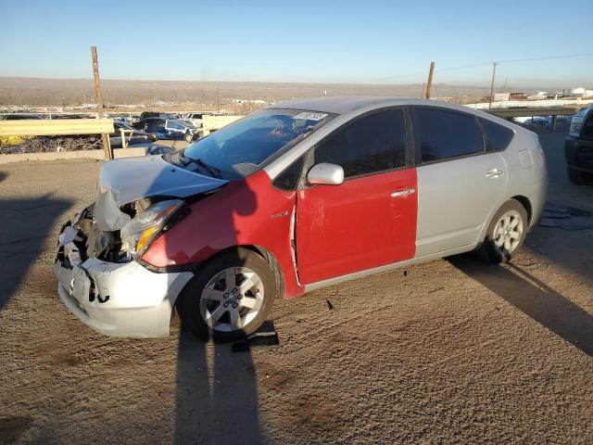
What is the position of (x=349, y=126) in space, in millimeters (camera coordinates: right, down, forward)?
(425, -765, 3568)

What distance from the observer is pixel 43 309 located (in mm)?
3742

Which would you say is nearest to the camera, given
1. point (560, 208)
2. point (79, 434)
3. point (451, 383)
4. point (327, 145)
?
point (79, 434)

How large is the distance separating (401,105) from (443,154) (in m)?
0.59

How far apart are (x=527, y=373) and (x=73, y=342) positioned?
316 centimetres

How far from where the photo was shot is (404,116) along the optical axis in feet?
12.7

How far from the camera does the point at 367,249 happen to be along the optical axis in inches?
144

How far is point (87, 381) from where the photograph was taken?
2824 millimetres

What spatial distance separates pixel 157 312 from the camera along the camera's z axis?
2.90 metres

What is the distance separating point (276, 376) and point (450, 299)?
6.26 ft

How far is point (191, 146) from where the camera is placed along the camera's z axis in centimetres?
449

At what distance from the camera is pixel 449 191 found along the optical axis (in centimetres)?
398

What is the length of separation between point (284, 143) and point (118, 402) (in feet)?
7.05

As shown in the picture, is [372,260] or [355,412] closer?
[355,412]

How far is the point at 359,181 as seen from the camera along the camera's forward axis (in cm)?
352

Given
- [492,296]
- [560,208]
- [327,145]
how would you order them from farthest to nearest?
[560,208] → [492,296] → [327,145]

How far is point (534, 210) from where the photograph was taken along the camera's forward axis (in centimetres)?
476

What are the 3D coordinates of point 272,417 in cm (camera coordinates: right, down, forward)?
(-13, 110, 251)

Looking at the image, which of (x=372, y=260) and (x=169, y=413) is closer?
(x=169, y=413)

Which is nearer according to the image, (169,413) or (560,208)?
(169,413)

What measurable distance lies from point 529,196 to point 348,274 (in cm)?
232

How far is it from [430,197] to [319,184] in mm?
1128

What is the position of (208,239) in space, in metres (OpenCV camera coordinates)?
(-0.58, 0.11, 2.95)
